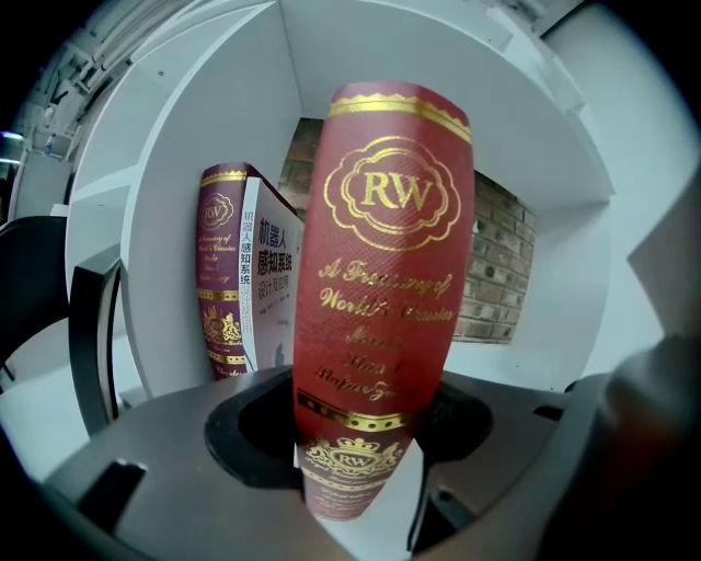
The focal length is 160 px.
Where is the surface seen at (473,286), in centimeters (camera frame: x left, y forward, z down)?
(-34.9, 41.0, 1.3)

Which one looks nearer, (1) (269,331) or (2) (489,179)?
(1) (269,331)

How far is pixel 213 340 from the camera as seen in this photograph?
11.8 cm

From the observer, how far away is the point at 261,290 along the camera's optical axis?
0.417 feet

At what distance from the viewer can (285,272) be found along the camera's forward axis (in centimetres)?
18.8

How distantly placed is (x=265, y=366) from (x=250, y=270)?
9.1 centimetres

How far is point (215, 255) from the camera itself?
0.352 feet

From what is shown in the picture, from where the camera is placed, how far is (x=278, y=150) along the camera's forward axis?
0.224 meters

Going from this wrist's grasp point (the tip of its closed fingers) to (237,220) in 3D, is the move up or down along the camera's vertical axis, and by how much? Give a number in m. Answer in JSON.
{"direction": "up", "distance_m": 0.100}

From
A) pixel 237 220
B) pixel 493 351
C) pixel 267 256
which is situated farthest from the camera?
pixel 493 351

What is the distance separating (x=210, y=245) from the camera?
0.348 feet

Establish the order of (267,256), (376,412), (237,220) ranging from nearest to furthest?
(376,412) → (237,220) → (267,256)

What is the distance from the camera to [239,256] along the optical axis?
4.01 inches

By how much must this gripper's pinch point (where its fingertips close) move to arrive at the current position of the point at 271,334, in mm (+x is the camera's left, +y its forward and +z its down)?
(87, 41, -1)

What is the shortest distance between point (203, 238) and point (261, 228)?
0.051 metres

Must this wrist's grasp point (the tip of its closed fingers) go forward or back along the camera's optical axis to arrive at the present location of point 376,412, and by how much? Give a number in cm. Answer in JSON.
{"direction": "back", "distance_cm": 5.4}

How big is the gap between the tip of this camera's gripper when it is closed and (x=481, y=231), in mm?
497

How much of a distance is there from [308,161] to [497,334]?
771 mm

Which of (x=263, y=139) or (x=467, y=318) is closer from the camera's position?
(x=263, y=139)

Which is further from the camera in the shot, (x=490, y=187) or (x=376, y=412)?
(x=490, y=187)

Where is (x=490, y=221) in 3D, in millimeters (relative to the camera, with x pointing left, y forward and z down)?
(-407, 387, -177)

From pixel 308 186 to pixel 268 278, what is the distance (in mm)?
297

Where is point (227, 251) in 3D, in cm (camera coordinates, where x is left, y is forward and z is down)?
(9.5, 10.9, -2.3)

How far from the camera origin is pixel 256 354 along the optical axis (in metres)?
0.115

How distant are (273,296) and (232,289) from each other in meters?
0.045

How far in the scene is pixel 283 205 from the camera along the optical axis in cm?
15.7

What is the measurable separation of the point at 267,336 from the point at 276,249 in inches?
3.39
